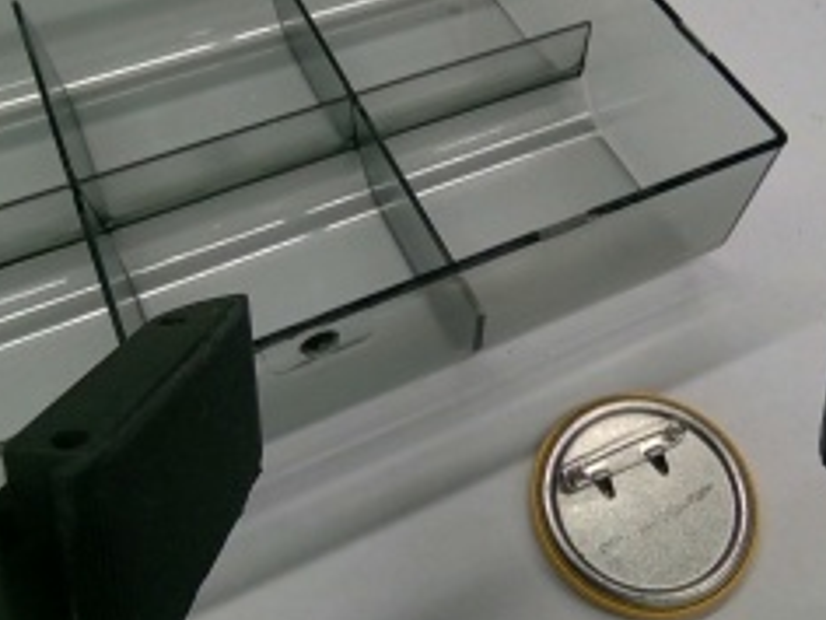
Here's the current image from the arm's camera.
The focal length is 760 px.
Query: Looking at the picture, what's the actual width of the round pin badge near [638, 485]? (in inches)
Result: I'd estimate 1.7 in.
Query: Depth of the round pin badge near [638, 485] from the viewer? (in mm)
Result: I'd estimate 147 mm.
